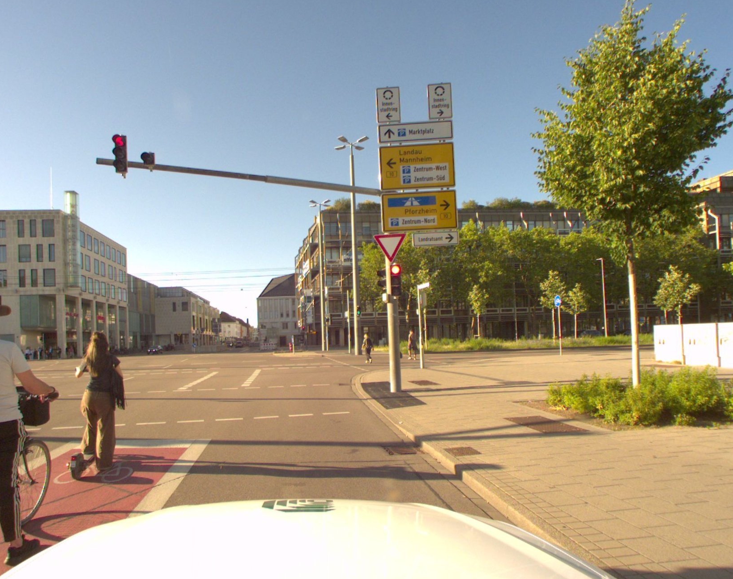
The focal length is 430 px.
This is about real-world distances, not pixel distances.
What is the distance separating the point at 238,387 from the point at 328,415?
5.20 meters

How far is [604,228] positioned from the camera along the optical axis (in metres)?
8.38

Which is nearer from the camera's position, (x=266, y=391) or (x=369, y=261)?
(x=266, y=391)

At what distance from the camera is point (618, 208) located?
820cm

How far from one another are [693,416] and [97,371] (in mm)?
8326

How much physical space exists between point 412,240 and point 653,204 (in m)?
4.91

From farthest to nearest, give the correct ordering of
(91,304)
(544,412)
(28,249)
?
1. (91,304)
2. (28,249)
3. (544,412)

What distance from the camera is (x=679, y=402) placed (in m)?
7.12

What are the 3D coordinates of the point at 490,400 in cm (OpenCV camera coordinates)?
(248, 228, 932)

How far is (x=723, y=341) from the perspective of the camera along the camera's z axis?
52.2 ft

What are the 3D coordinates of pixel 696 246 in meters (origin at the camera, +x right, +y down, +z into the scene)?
(44.41, -5.34, 69.49)

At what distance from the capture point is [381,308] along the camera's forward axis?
63.7 meters

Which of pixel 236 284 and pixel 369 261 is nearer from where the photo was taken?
pixel 236 284

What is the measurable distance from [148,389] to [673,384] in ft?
39.2

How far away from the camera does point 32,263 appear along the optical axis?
54.7 meters

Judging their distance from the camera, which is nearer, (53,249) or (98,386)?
(98,386)

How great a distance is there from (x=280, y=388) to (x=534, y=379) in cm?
725

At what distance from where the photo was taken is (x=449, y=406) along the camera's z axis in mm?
8750

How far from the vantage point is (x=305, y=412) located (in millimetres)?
8433

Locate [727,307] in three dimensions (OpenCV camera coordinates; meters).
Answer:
(55.80, 3.46, 79.55)

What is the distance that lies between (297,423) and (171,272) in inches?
1120

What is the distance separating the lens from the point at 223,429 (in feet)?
21.9

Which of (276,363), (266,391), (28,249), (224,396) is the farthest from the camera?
(28,249)
